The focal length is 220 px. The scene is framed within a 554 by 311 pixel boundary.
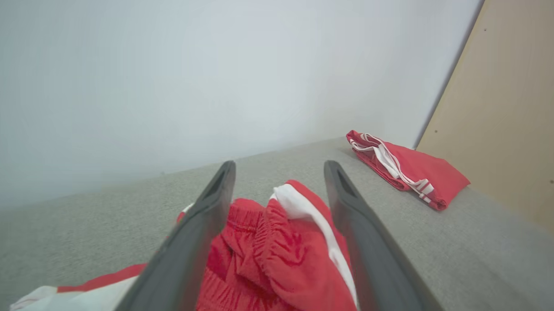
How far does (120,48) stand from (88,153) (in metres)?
0.186

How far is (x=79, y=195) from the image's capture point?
238mm

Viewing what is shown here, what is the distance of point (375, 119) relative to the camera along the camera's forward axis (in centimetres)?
85.1

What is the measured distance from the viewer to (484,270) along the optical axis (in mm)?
251

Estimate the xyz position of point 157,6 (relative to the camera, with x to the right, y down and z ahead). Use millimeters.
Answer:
(-185, -231, 337)

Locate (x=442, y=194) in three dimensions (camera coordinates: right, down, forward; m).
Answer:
(0.276, 0.065, 0.355)

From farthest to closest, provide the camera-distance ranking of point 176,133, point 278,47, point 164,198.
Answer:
point 278,47, point 176,133, point 164,198

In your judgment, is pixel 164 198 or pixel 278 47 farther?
pixel 278 47

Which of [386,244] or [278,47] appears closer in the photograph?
[386,244]

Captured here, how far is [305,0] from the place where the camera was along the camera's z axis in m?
0.474

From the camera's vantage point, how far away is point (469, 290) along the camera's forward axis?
221 millimetres

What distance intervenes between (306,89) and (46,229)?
0.553m

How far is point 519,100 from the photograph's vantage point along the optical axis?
2.250 feet

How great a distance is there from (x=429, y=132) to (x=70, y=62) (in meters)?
1.198

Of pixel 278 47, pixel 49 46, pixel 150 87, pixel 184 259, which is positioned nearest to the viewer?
pixel 184 259

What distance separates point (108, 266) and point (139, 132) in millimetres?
292

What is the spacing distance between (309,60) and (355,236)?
1.812ft

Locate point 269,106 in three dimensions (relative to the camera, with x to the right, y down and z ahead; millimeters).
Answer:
(-17, -121, 546)

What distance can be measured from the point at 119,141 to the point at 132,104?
73mm

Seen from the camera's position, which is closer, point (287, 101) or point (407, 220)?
point (407, 220)

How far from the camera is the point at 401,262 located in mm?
59

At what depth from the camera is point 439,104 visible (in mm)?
930

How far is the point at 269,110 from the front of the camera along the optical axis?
0.551m
